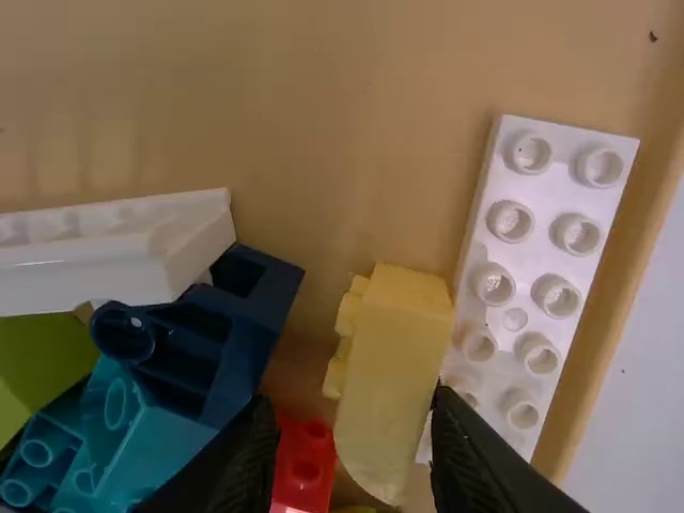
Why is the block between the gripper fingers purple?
It isn't purple; it's pale yellow.
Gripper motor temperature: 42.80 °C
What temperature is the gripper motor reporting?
The gripper motor is reporting 42.80 °C.
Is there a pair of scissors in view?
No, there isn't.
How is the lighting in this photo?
The lighting is soft and somewhat dim, but the objects are still easy to make out.
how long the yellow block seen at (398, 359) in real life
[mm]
53
